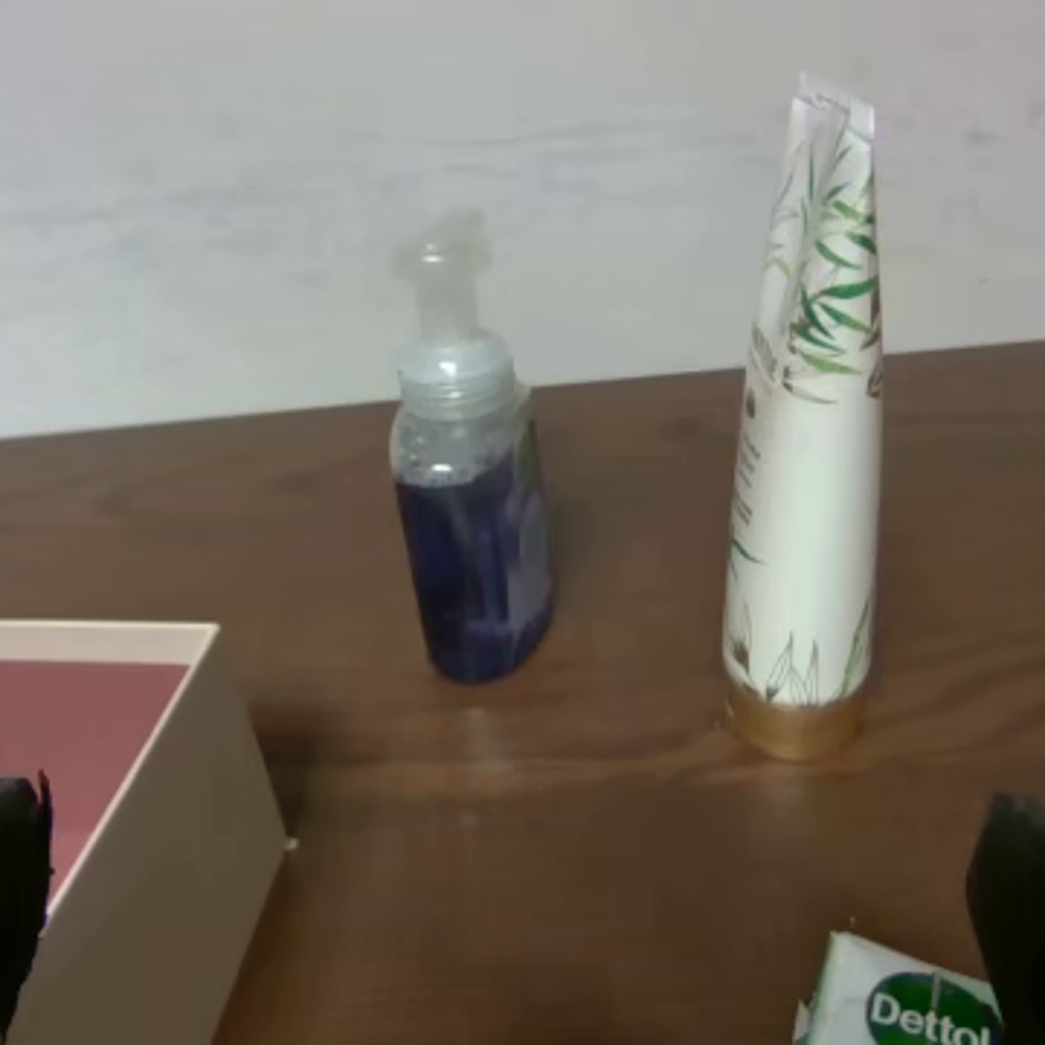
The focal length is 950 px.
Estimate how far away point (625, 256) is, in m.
0.554
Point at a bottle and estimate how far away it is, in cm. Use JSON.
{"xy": [465, 448], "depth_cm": 32.6}
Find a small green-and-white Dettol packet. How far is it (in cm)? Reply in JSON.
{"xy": [892, 1000], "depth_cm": 21.6}
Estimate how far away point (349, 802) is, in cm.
32.6
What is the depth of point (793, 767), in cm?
31.8
